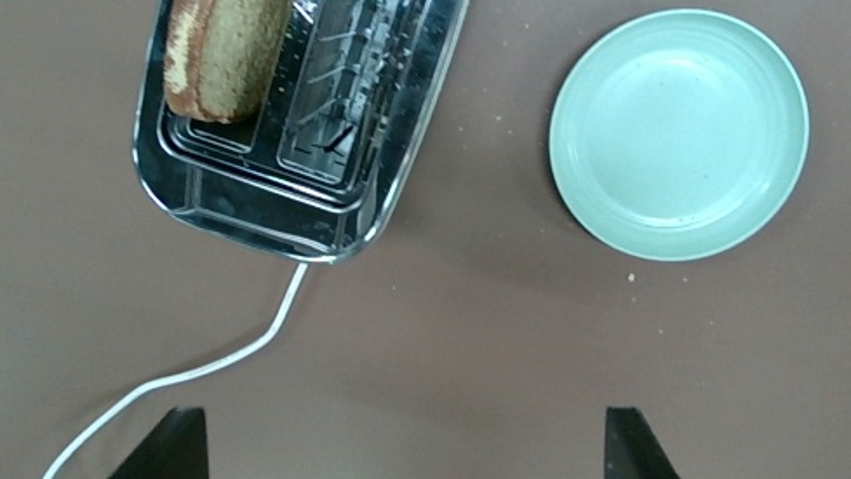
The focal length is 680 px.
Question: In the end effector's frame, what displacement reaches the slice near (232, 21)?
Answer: Go 3.9 inches left, 4.6 inches up and 7.0 inches forward.

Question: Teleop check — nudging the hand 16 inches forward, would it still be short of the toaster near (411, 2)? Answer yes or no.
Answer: No.

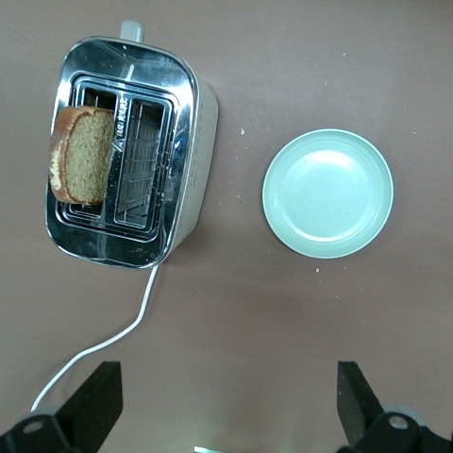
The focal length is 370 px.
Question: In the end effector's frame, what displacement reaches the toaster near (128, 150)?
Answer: Go 5.1 inches left, 5.1 inches up and 10.1 inches forward.

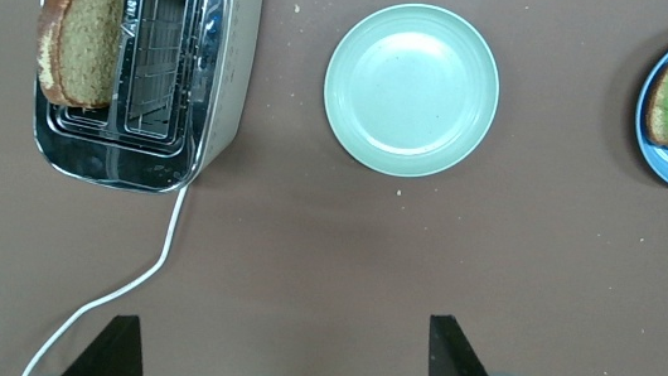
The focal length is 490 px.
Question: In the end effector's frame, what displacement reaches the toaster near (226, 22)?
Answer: Go 2.6 inches left, 5.4 inches up and 9.7 inches forward.

